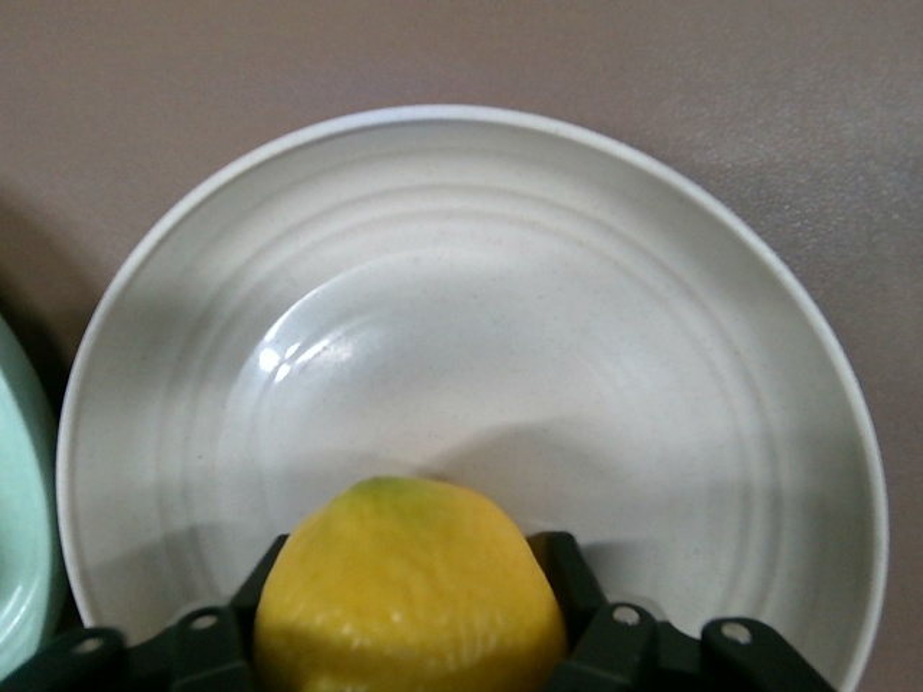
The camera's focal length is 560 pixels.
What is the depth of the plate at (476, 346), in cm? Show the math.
True span ~ 19.4 cm
Edge pixels: (77, 359), (867, 413)
Span in the image = sqrt((867 - 77)**2 + (413 - 359)**2) = 792 px
Distance from the camera = focal length * true span / span in the image = 560 * 19.4 / 792 = 13.7 cm
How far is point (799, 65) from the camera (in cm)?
12.6
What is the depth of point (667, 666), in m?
0.102
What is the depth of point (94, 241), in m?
0.160
